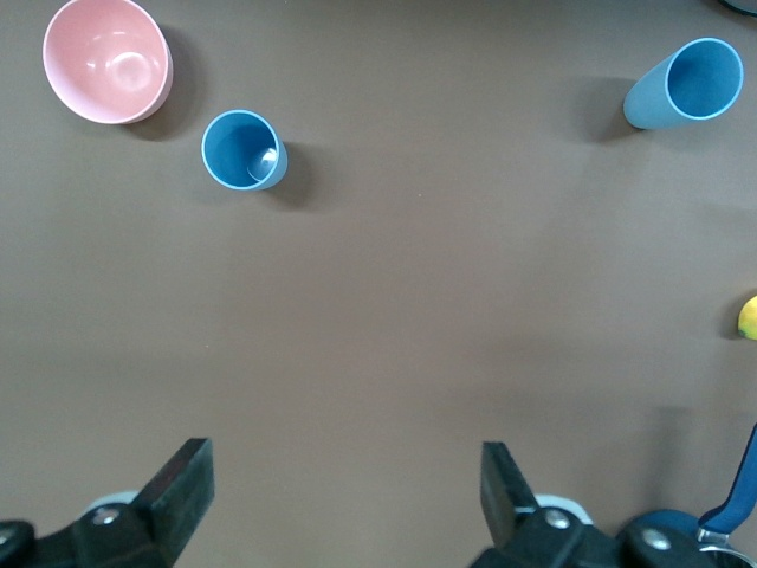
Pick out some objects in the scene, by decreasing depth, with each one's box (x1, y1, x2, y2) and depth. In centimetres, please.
- blue cup: [201, 109, 287, 191]; 54.0 cm
- pink bowl: [43, 0, 173, 124]; 53.0 cm
- blue cup: [623, 38, 744, 129]; 50.5 cm

